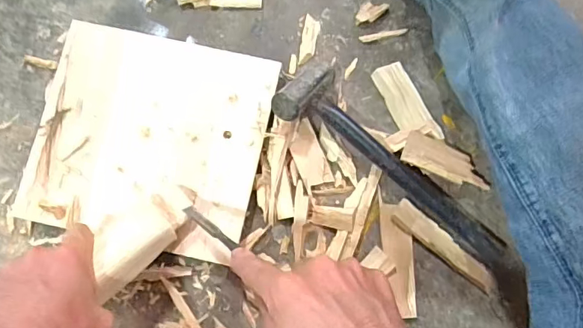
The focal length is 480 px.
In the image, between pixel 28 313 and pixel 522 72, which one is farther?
pixel 522 72

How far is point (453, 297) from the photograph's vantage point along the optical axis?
509 millimetres

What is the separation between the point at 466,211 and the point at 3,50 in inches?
21.97

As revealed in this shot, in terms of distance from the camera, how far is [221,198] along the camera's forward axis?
19.57 inches

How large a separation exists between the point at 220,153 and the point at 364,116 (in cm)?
16.8

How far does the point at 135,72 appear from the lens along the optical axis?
0.519 m

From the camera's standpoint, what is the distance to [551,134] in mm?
374

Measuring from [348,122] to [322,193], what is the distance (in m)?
0.083

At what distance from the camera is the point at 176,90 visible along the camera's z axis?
1.689 ft

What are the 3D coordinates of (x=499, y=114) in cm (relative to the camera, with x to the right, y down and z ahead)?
(17.6, -4.2, 40.4)

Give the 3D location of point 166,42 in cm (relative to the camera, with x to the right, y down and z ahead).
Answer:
(-13.9, -13.5, 52.9)

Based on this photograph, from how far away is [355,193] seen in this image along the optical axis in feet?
1.690

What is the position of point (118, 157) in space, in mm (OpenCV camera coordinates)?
(-184, -7, 505)

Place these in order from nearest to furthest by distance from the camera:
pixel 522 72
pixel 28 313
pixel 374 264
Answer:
pixel 28 313 → pixel 522 72 → pixel 374 264

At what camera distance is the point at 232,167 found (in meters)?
0.503

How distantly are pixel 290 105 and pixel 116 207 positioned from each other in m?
0.209

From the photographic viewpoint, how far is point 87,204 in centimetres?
49.6

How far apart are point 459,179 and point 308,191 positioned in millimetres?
160

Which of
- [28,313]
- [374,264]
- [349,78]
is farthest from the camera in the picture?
[349,78]

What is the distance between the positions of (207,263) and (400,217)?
0.691 feet

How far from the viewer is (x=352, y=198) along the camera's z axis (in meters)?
0.515

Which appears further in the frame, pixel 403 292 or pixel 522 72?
pixel 403 292
